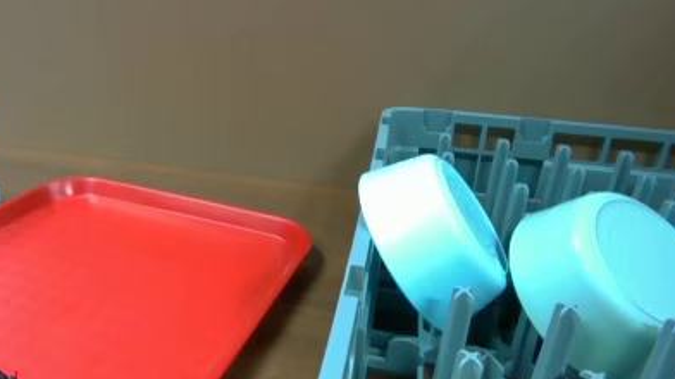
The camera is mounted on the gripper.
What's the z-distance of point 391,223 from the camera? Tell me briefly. About 33.1cm.
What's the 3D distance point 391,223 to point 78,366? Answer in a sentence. It's about 22.2cm.
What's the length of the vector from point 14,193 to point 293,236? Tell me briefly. Roughly 31.3cm in a straight line.
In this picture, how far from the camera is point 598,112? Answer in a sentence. I'd say 57.3cm.
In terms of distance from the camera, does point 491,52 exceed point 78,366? Yes
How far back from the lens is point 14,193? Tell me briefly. Around 56.6cm.
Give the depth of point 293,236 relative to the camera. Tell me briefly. About 51.0cm.
